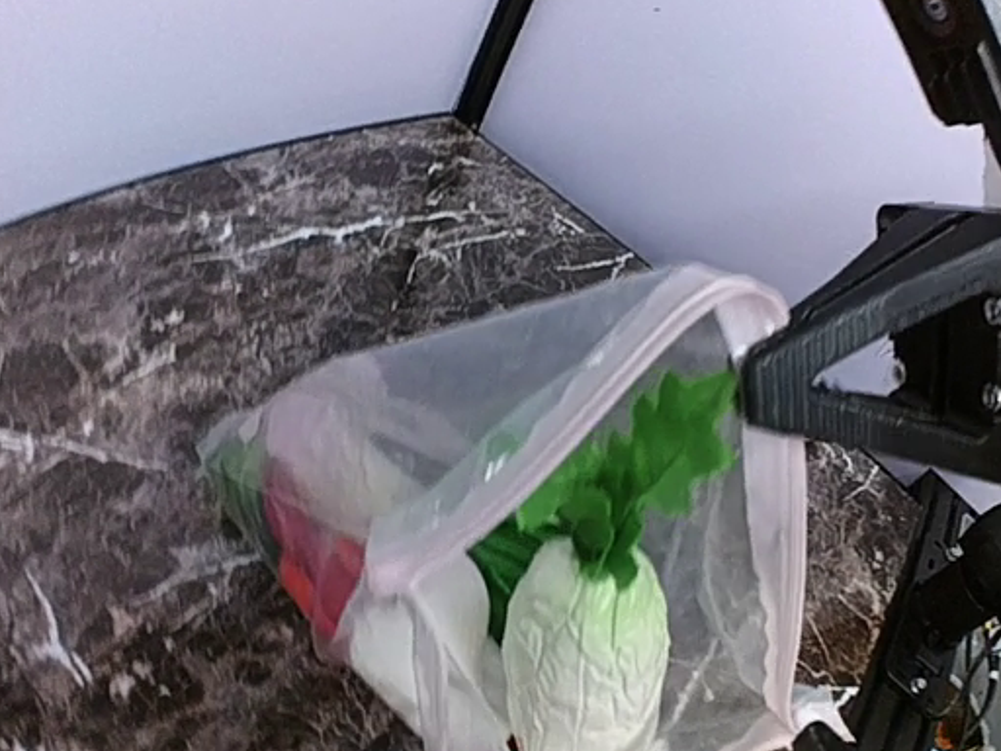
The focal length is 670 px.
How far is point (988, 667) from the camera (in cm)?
49.0
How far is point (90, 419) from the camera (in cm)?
32.9
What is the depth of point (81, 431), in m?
0.32
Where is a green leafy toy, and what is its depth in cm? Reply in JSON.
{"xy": [577, 605], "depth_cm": 16.6}
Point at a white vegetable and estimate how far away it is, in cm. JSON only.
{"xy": [587, 644], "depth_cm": 16.5}
